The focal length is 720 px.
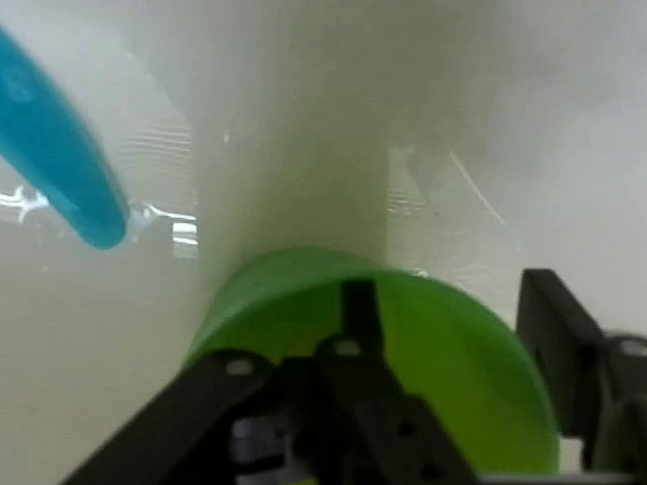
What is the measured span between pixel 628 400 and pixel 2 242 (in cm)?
16.0

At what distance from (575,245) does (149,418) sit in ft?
0.497

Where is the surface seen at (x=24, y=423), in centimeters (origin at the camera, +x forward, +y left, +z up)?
(22.2, 9.3, -5.6)

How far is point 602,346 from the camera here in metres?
0.130

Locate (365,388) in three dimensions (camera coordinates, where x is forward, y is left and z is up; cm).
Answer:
(11.2, -0.7, -2.3)

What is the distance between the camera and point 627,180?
20.7cm

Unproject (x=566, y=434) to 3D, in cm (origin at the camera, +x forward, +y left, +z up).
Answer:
(14.4, -4.8, -3.8)

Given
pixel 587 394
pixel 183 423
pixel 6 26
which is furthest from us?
pixel 6 26

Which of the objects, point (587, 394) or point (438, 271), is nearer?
point (587, 394)

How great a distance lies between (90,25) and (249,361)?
0.098 metres

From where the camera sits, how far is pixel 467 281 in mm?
218

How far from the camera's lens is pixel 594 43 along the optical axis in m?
0.187

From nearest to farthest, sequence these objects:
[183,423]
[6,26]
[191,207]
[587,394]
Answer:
[183,423] → [587,394] → [6,26] → [191,207]

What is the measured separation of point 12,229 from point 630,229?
0.577ft

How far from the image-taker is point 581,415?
0.447 ft

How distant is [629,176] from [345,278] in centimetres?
9.9

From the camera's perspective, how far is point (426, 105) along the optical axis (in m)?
0.190

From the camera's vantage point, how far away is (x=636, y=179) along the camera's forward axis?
0.679ft

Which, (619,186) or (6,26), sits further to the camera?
(619,186)

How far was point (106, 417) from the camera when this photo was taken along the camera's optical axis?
0.736 ft

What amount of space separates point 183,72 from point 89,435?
12.0 centimetres

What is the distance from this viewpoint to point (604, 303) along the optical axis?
227mm

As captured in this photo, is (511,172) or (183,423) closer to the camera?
(183,423)
